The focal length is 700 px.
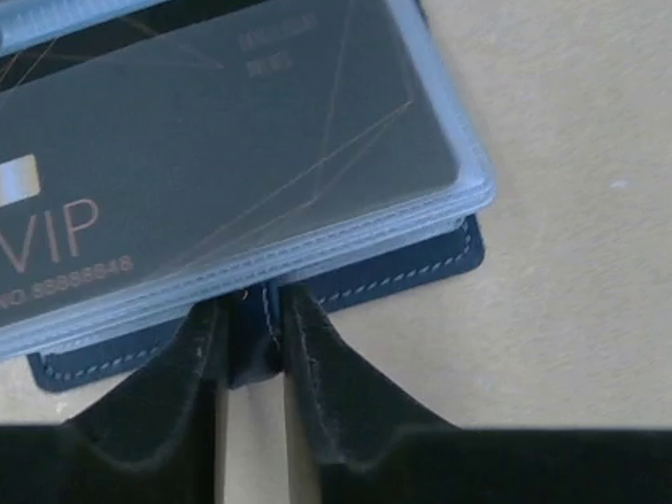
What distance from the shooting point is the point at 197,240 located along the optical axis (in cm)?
11.6

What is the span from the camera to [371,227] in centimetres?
11.6

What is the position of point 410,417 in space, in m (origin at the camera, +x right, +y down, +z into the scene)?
(0.008, 0.019, 0.083)

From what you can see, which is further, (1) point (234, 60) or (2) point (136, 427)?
(1) point (234, 60)

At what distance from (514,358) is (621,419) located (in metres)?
0.03

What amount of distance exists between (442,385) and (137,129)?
3.70 inches

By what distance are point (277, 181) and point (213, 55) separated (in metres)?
0.03

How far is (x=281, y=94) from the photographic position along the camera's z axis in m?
0.12

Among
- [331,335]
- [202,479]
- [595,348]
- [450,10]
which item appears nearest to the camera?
[202,479]

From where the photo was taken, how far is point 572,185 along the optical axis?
0.535 feet

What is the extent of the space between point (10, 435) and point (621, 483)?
0.095 feet

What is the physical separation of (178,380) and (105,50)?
0.228 ft

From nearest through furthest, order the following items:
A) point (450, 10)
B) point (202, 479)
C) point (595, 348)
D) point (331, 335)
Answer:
point (202, 479) < point (331, 335) < point (450, 10) < point (595, 348)

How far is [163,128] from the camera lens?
0.400ft

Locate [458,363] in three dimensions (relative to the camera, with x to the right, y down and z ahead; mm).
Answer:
(28, 26, 170)

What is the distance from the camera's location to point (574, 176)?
163mm

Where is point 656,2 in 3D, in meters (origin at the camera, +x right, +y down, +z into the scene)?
(0.068, -0.054, 0.156)

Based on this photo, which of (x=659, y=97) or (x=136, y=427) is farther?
(x=659, y=97)

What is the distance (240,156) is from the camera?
0.12 metres

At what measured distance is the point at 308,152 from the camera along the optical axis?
0.391 ft

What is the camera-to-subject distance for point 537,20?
15.3 centimetres

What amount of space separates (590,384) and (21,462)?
0.16 m

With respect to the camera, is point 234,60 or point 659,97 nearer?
point 234,60
